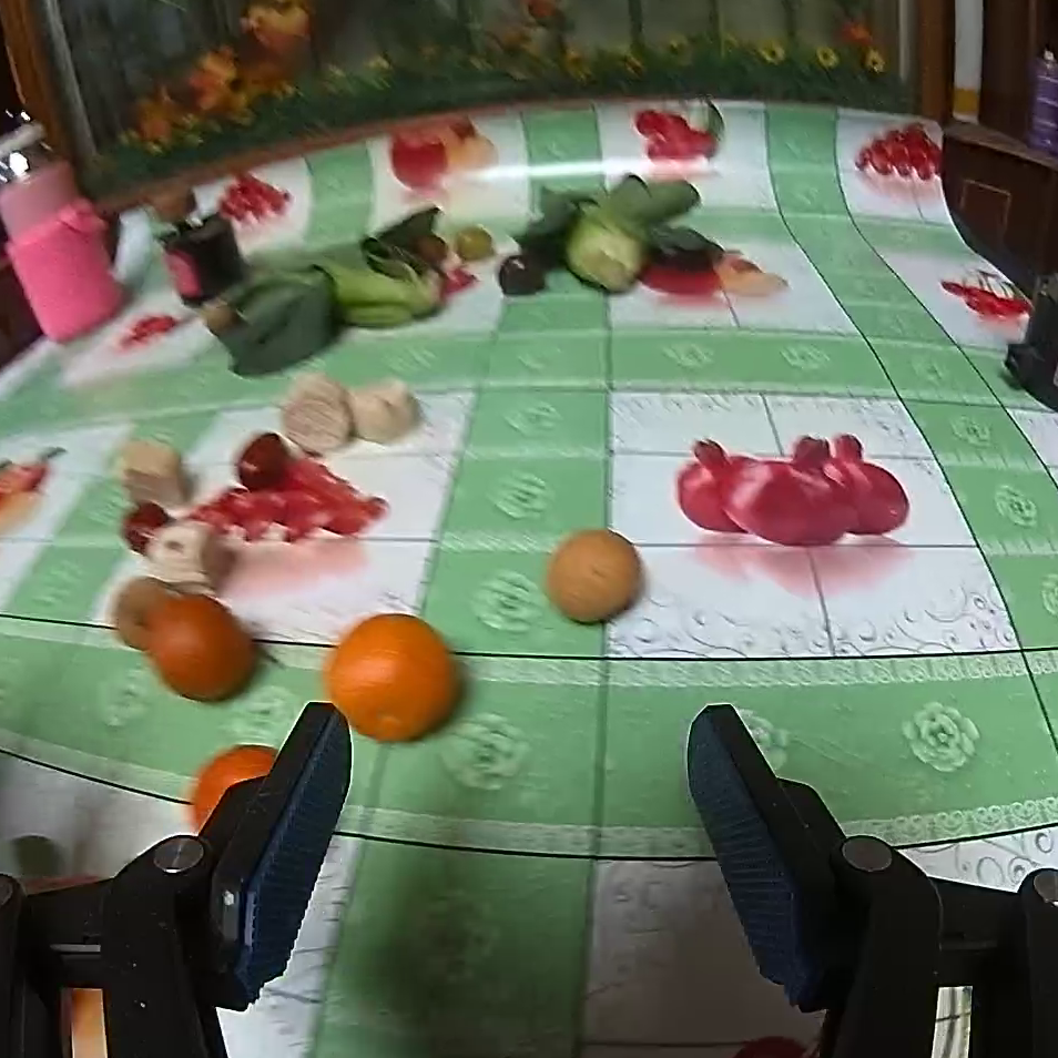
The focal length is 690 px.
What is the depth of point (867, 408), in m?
0.265
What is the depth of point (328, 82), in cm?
107.0
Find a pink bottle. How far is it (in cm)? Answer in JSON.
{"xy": [59, 261], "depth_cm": 42.4}
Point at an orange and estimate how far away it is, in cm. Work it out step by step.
Location: (392, 671)
Edges: (352, 629), (434, 727)
Size in pixels = √((434 − 352)² + (727 − 629)²) = 128 px
True size ≈ 3.3 cm
Distance from the camera = focal length × true size / size in pixels = 690 × 3.3 / 128 = 17.8 cm
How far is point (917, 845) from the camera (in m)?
0.136
